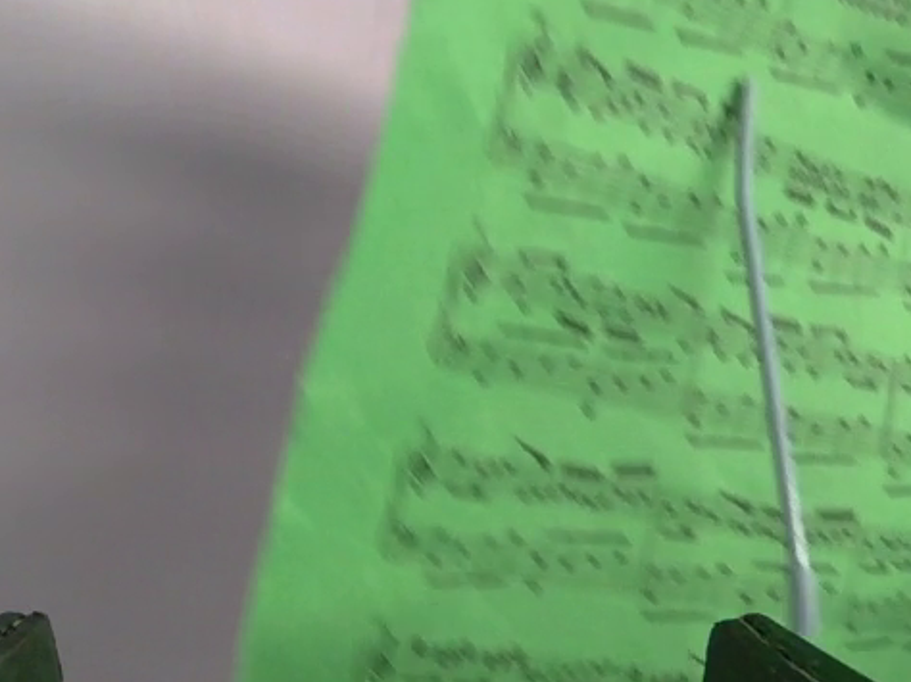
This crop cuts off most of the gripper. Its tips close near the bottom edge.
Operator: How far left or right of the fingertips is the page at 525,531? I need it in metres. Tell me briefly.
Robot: Probably 0.030 meters right.
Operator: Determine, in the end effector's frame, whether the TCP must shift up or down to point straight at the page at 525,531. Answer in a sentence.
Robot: You'd move down.
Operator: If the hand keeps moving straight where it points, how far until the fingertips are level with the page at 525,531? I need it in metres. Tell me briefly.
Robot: Roughly 0.072 meters.
